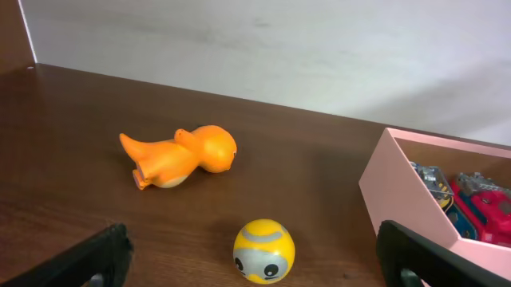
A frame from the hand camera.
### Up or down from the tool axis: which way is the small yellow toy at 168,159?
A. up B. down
B

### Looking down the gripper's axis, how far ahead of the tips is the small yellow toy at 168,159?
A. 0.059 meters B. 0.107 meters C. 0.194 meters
C

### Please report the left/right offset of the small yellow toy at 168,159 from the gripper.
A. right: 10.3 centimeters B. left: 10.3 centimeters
B

